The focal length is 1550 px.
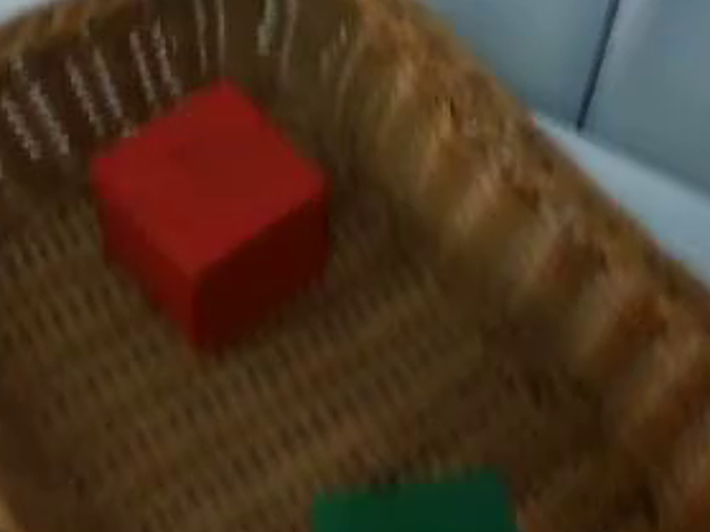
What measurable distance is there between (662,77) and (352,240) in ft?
0.405

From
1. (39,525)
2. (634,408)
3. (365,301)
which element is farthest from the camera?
(365,301)

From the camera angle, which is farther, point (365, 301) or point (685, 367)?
point (365, 301)

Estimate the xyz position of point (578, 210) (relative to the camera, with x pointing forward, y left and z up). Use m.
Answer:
(0.432, -0.062, 0.016)

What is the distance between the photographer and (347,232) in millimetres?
487

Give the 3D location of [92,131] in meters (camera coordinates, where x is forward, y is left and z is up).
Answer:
(0.482, 0.082, 0.042)

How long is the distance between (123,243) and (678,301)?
6.23 inches

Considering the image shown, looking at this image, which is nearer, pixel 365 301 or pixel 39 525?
pixel 39 525

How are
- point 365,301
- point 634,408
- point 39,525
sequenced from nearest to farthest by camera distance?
point 39,525, point 634,408, point 365,301

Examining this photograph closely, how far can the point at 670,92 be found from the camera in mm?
526

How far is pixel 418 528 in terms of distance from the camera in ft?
1.248

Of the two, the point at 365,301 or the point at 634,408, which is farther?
the point at 365,301

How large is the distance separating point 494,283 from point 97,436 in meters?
0.125

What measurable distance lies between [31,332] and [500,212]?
143 mm

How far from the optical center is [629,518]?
1.439 ft

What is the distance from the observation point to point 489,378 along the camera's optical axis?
1.515 ft

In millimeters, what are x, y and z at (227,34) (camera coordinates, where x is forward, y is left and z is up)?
(491, 40, 74)

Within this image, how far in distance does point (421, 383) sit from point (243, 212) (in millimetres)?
78

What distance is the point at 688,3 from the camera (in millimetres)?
491

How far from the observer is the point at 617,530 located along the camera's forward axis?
1.434 feet

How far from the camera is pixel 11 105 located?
18.09 inches

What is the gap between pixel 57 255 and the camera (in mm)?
475

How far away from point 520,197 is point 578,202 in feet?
0.065
